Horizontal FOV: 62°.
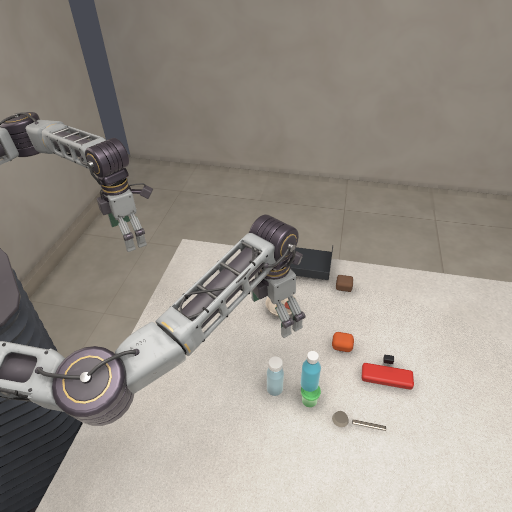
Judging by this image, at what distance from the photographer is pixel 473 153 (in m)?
2.909

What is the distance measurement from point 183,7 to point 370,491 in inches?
111.07

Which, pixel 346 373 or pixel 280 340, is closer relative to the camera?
pixel 346 373

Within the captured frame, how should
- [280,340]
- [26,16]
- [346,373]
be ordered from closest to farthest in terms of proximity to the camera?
[346,373], [280,340], [26,16]

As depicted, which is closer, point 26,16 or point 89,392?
point 89,392

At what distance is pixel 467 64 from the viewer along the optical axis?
2563mm

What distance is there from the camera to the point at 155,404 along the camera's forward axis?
42.18 inches

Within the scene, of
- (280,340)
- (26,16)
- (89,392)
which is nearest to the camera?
(89,392)

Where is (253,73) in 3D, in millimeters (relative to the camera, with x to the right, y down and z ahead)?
(-17, -1228, 2872)

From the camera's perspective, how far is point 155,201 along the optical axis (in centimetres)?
306.7

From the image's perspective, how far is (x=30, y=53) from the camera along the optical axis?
2.197 m

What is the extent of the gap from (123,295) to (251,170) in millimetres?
1502

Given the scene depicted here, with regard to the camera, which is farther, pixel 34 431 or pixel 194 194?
pixel 194 194

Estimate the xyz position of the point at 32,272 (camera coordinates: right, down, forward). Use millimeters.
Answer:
(-1260, 93, 2406)

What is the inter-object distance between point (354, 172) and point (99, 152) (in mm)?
2533

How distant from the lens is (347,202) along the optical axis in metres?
3.023

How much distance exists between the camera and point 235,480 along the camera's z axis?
3.067 feet

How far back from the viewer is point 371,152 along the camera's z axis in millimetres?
3062

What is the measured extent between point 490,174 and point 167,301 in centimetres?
262.5

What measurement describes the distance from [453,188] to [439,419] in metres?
2.469

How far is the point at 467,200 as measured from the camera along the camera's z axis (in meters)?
3.019

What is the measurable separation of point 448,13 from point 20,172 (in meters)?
2.511

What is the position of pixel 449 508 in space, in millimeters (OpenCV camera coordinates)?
(402, 525, 888)
